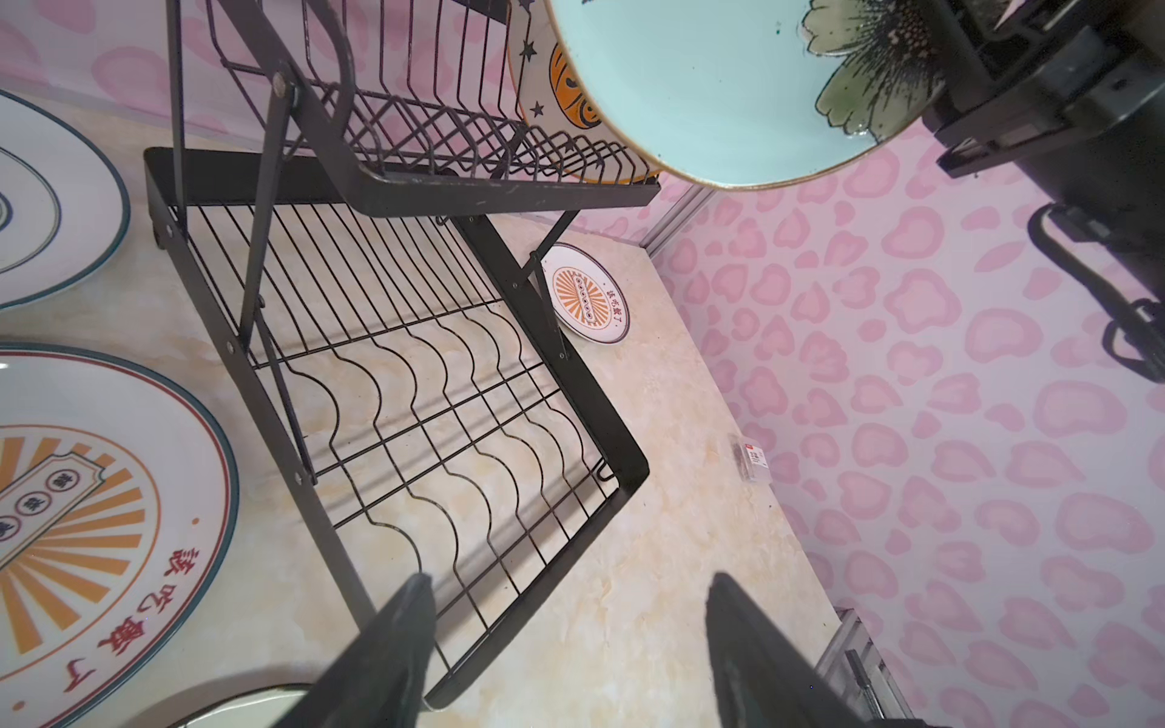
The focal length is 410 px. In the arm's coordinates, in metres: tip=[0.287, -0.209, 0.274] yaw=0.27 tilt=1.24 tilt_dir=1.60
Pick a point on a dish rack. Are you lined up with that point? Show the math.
Dish rack: at (459, 456)
Going straight down, the gripper lands at: (324, 687)
Offset right in the image ~ 0.053 m
Offset up in the image ~ 0.158 m
Image right, in the arm's axes = (cos(yaw), sin(yaw)) = (cos(0.27), sin(0.27)) = (0.964, 0.267)
Image up, in the arm's axes = (-sin(yaw), cos(yaw)) = (-0.267, 0.964)
Move = offset right * image right + offset up * image up = 0.053 * (0.964, 0.267) + 0.158 * (-0.267, 0.964) = (0.009, 0.166) m
Target = tip + move = (0.287, -0.209) + (0.009, 0.166) = (0.296, -0.043) m
Length of the move = sqrt(0.009**2 + 0.166**2) = 0.166 m
Lined up (within 0.02 m)? 0.166 >= 0.02, so no
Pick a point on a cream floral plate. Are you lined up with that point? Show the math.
Cream floral plate: at (119, 481)
Going straight down, the gripper lands at: (324, 687)
Offset right in the image ~ -0.147 m
Offset up in the image ~ 0.090 m
Image right, in the arm's axes = (cos(yaw), sin(yaw)) = (cos(0.27), sin(0.27)) = (0.964, 0.267)
Image up, in the arm's axes = (-sin(yaw), cos(yaw)) = (-0.267, 0.964)
Move = offset right * image right + offset up * image up = -0.147 * (0.964, 0.267) + 0.090 * (-0.267, 0.964) = (-0.166, 0.048) m
Target = tip + move = (0.287, -0.209) + (-0.166, 0.048) = (0.121, -0.161) m
Length of the move = sqrt((-0.166)**2 + 0.048**2) = 0.173 m
Lined up (within 0.02 m)? 0.173 >= 0.02, so no
